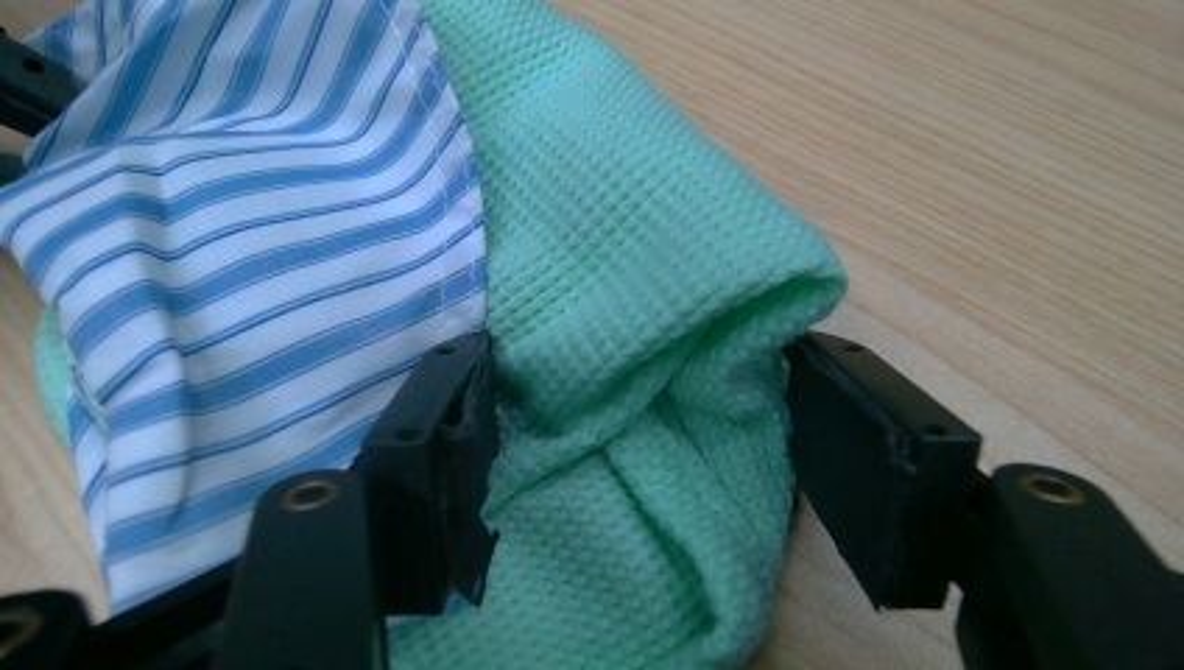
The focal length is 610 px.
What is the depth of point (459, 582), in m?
0.070
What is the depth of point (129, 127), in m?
0.112
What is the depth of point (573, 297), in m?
0.090
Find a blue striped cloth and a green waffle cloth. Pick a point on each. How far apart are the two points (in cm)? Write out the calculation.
Blue striped cloth: pixel (244, 233), depth ≈ 9.7 cm
Green waffle cloth: pixel (660, 272), depth ≈ 8.5 cm
Offset in the image plane ≈ 6.6 cm
Depth offset = 9.7 − 8.5 = 1.2 cm
Total distance = √(offset in the image plane² + depth offset²) = √(6.6² + 1.2²) = 6.7 cm
